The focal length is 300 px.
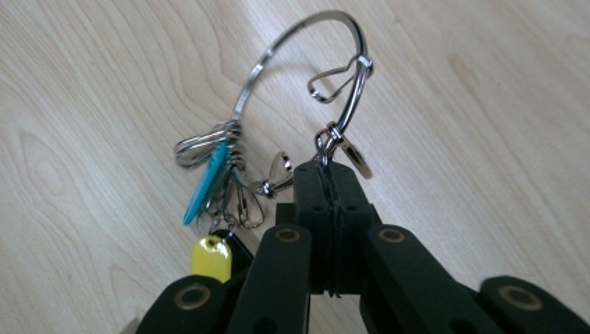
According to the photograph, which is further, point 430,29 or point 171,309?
point 430,29

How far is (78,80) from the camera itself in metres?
0.179

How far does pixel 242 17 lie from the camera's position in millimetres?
175

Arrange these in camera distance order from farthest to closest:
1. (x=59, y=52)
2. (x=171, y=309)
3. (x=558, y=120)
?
1. (x=59, y=52)
2. (x=558, y=120)
3. (x=171, y=309)

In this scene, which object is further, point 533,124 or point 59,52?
point 59,52

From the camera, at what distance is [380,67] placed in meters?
0.168

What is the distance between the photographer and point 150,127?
6.83 inches

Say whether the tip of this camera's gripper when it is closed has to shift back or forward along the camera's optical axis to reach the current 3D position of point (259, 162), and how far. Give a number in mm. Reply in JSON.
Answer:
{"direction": "forward", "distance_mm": 56}

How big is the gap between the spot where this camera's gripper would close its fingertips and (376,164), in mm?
64

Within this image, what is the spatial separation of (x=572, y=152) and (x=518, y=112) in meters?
0.034

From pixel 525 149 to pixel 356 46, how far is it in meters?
0.106

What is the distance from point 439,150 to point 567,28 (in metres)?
0.095

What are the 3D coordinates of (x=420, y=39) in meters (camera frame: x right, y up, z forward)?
(0.070, 0.071, 0.167)

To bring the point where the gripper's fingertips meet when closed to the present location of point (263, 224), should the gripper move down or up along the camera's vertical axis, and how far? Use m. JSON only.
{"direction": "down", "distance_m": 0.025}

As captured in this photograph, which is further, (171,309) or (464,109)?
(464,109)

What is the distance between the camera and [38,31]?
18.3cm

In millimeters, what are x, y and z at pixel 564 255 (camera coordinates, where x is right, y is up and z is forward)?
(139, -46, 155)

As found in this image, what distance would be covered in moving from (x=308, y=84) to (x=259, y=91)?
0.028 m

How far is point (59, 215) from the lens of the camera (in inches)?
6.80

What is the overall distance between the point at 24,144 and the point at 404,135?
22.0cm

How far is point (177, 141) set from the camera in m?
0.172

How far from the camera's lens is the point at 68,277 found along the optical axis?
0.556 ft

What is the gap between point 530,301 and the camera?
0.054 m

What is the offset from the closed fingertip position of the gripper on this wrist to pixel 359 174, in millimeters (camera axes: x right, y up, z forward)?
(27, 2, 53)

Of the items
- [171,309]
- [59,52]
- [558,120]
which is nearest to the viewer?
[171,309]

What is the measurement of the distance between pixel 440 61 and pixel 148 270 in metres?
0.199

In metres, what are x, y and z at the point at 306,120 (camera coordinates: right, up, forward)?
(0.007, 0.026, 0.169)
